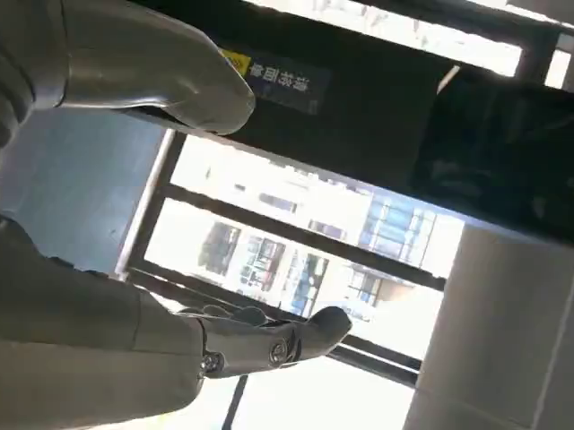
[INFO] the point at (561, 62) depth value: 2625 millimetres.
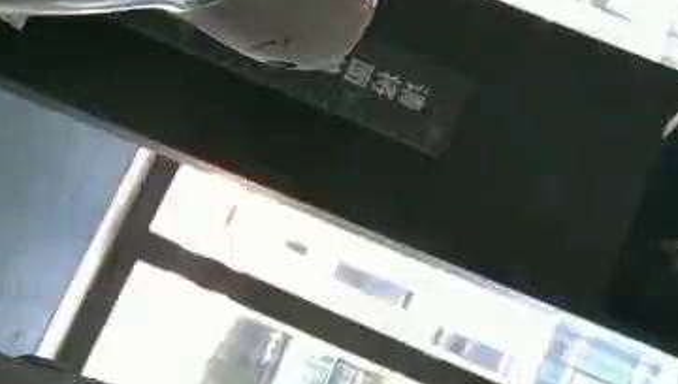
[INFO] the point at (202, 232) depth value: 2729 millimetres.
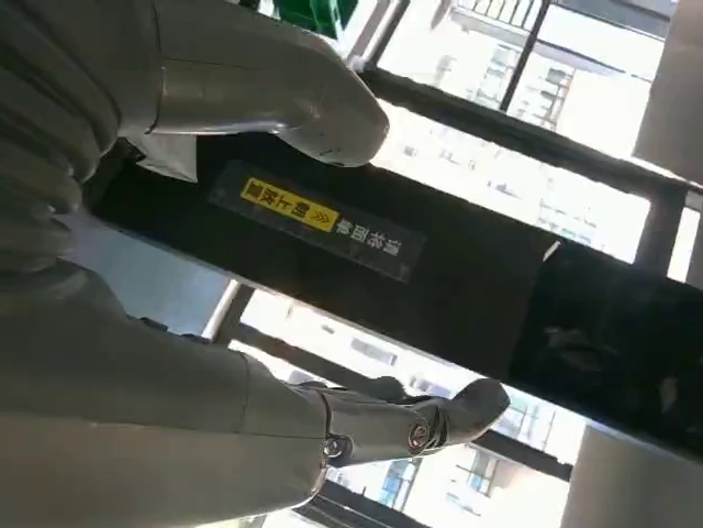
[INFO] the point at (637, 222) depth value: 2711 millimetres.
